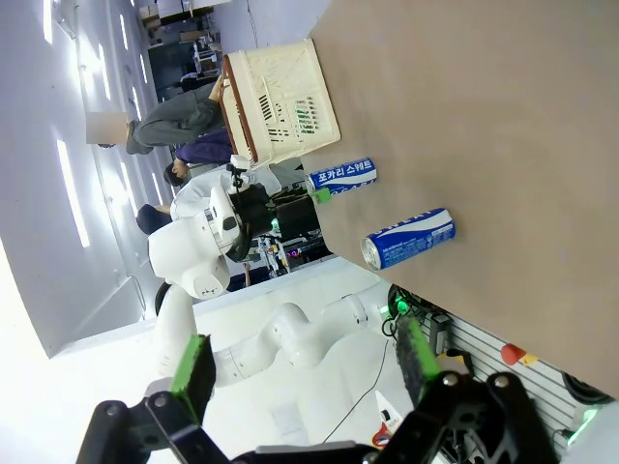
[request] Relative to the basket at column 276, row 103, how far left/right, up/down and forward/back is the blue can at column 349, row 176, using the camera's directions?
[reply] Right by 14.8 cm; down by 17.4 cm; back by 6.4 cm.
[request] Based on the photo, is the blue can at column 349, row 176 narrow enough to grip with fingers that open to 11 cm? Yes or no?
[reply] Yes.
